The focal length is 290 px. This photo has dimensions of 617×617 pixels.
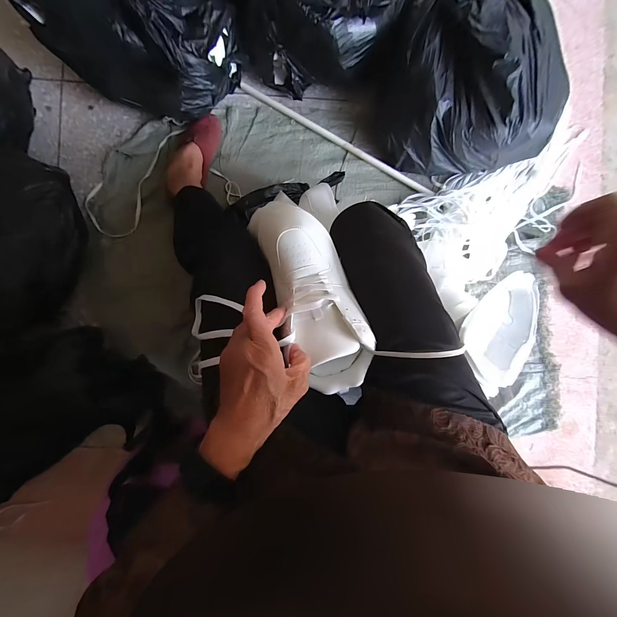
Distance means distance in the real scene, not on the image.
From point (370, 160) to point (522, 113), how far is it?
1.089 feet

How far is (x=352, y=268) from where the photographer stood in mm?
411

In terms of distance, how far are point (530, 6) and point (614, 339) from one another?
0.691 meters

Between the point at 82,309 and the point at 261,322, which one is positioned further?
the point at 82,309

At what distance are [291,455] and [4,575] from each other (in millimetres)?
1169

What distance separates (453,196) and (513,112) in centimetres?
20.4

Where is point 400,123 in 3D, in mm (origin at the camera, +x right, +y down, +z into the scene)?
(218, -436, 678)

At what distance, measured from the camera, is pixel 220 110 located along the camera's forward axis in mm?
781

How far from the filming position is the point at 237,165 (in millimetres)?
784

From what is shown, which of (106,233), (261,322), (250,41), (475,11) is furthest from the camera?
(106,233)

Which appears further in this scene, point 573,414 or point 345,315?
point 573,414

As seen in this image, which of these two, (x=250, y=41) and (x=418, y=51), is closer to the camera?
(x=418, y=51)

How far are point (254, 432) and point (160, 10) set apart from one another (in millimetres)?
736

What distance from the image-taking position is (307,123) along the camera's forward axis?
776 mm

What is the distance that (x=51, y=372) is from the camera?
0.891 meters

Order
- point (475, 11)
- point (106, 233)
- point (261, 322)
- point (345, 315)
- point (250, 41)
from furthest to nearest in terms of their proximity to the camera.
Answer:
1. point (106, 233)
2. point (250, 41)
3. point (475, 11)
4. point (345, 315)
5. point (261, 322)

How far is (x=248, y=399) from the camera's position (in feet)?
0.858

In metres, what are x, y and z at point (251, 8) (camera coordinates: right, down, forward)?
(-0.126, -0.662, 0.632)

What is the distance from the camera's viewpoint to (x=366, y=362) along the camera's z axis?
1.268ft

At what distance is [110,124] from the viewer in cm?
80.7

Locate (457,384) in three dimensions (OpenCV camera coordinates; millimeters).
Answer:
(186, 95, 358)

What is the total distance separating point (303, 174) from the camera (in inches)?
30.94

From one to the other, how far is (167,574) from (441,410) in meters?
0.309
